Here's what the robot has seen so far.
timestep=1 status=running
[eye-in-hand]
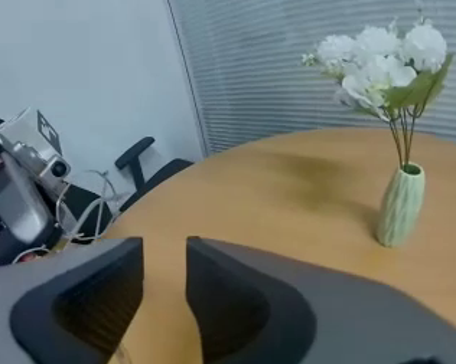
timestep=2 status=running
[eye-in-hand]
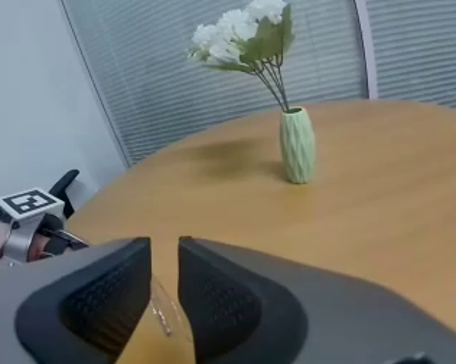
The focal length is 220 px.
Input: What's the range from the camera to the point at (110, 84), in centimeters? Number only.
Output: 79
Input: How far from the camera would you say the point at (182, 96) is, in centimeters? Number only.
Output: 80
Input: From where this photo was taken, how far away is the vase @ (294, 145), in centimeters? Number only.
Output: 34
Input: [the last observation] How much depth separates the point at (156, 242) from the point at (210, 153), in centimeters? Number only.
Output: 22
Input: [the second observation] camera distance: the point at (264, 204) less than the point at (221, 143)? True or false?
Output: True
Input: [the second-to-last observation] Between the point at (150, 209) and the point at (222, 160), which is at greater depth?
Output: point at (222, 160)
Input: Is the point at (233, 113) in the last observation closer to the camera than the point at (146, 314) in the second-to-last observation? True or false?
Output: False
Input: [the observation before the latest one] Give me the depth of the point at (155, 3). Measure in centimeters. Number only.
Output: 71
